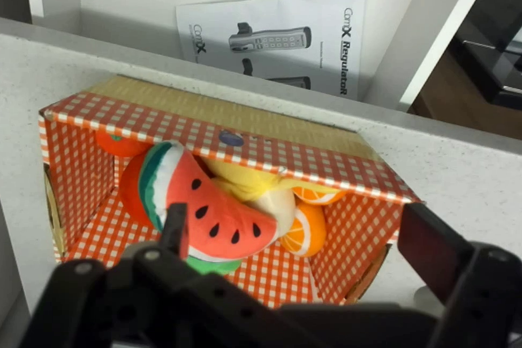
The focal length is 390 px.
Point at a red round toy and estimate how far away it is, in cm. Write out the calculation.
Position in the image: (127, 192)
Opposite edges: (131, 159), (136, 221)
Apparent size = √((136 − 131)² + (221 − 159)²) = 62 px
True size ≈ 5.2 cm
Depth = focal length × true size ÷ apparent size = 390 × 5.2 ÷ 62 = 32.7 cm
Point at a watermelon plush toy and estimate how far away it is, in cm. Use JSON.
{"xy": [232, 231], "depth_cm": 27.9}
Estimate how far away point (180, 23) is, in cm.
46.4
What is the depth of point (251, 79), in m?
0.351
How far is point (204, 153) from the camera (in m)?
0.257
